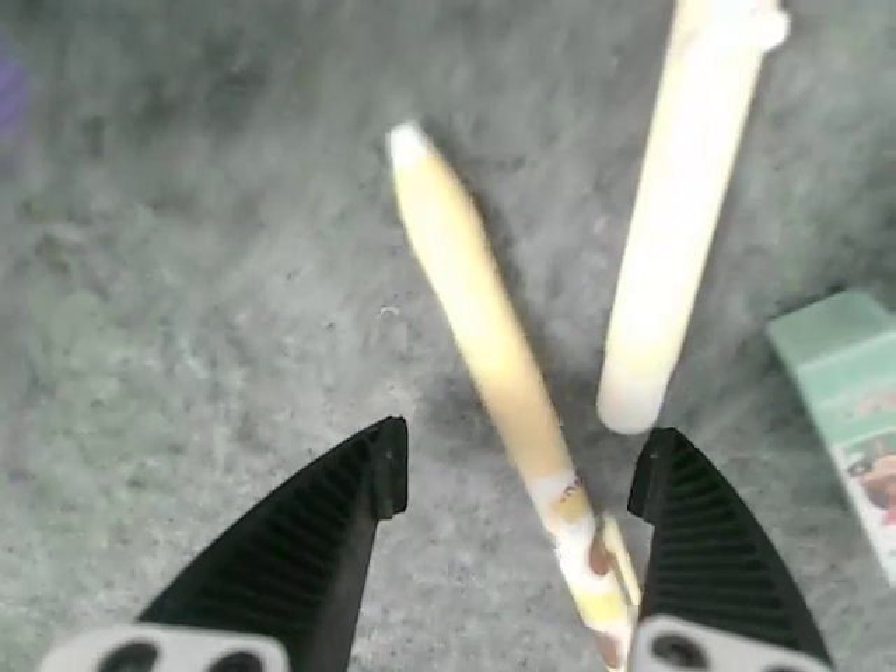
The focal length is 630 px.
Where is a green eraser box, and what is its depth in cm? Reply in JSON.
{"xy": [846, 408], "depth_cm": 10.4}
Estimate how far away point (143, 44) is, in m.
0.099
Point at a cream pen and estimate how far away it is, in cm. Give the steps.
Location: (476, 308)
Edge pixels: (486, 408), (544, 383)
Apparent span = √((544 − 486)² + (408 − 383)²) = 63 px
True span ≈ 1.2 cm
Depth = focal length × true span / apparent span = 630 × 1.2 / 63 = 12.0 cm
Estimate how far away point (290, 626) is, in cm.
8.0
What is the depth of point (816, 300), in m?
0.112
